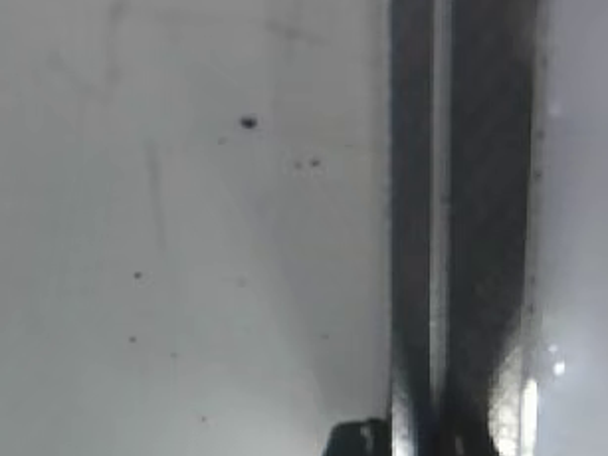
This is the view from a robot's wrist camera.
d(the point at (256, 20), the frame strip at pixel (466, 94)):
0.025 meters
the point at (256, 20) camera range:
0.110 meters
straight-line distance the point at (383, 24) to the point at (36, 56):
0.039 meters
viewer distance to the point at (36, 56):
0.114 meters
